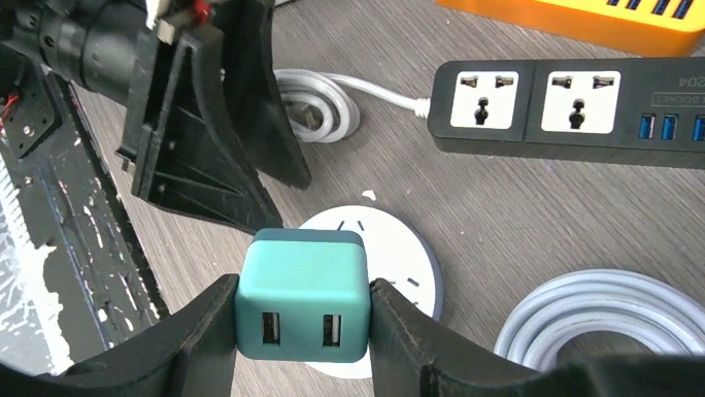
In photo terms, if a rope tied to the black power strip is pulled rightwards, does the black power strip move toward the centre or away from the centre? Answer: away from the centre
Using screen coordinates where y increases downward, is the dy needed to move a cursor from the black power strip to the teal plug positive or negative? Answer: positive
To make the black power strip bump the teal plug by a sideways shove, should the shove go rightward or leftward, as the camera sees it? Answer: leftward
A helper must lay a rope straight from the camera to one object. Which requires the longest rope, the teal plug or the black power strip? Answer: the black power strip
